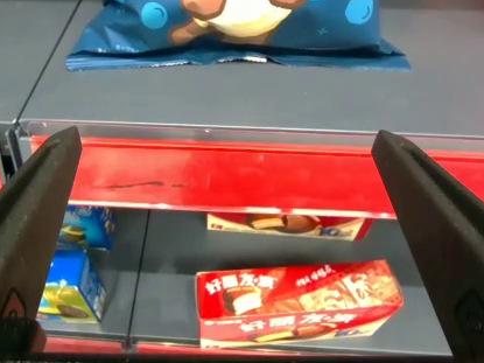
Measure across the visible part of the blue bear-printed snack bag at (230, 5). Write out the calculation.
Real span ≈ 15.9 cm
Opposite edges: (103, 6), (378, 4)
Span in the image = √((378 - 103)² + (6 - 4)²) = 275 px
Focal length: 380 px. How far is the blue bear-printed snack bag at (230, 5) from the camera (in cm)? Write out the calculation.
Distance = focal length · real span / span in the image = 380 · 15.9 / 275 = 22.0 cm
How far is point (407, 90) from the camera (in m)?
0.226
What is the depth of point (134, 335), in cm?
48.6
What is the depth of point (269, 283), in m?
0.464
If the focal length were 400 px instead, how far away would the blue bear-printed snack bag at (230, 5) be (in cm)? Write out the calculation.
Distance = focal length · real span / span in the image = 400 · 15.9 / 275 = 23.1 cm
